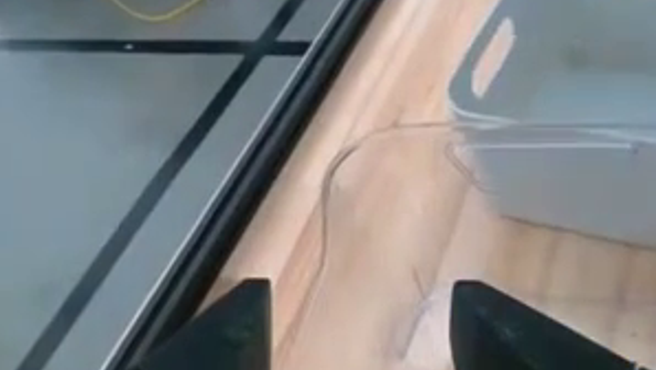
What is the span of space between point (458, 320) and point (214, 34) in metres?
2.41

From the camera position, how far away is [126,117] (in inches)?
87.61

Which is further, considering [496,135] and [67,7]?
[67,7]

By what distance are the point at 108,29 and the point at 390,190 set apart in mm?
2481

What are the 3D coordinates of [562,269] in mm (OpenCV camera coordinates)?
(119, 43, 366)

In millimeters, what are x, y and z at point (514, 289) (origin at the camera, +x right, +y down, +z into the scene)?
(95, 54, 367)

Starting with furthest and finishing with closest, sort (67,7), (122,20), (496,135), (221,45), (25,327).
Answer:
(67,7), (122,20), (221,45), (25,327), (496,135)

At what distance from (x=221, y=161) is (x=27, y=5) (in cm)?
169.5

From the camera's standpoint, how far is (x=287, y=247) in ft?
1.42

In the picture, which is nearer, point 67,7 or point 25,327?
point 25,327

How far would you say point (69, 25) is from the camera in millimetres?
2803

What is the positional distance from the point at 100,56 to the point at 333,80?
2.22 meters

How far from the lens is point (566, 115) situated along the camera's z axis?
43.7 cm

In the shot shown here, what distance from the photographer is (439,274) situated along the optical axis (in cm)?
38.7

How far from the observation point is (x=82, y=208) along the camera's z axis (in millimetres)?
1977

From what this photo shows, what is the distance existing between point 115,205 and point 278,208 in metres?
1.58

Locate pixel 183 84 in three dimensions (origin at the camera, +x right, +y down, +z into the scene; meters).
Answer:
(-0.460, -0.317, 2.253)

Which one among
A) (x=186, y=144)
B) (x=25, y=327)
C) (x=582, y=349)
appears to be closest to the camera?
(x=582, y=349)

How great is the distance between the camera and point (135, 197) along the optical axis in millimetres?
1935

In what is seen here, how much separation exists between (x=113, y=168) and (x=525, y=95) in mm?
1774

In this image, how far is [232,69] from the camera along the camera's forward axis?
87.74 inches

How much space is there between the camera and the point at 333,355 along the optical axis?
0.37 meters
